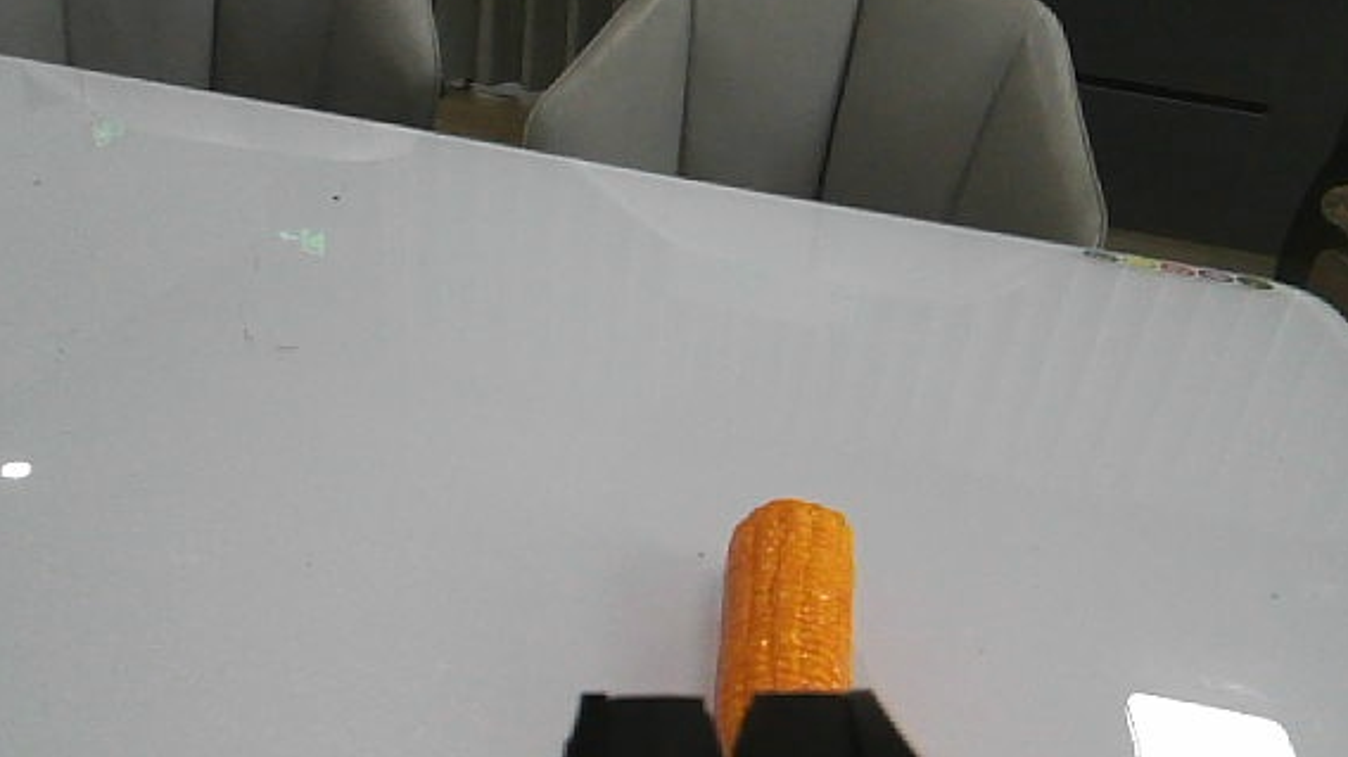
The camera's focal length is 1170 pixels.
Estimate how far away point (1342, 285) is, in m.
1.543
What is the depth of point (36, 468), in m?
0.431
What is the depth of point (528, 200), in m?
0.777
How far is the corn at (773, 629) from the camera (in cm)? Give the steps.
Physical size ≈ 3.9 cm
Opposite edges: (723, 628), (851, 632)
Size in pixels = sqrt((851 - 723)^2 + (632 - 628)^2) = 128 px
Distance = focal length * physical size / size in pixels = 1170 * 3.9 / 128 = 35.6 cm
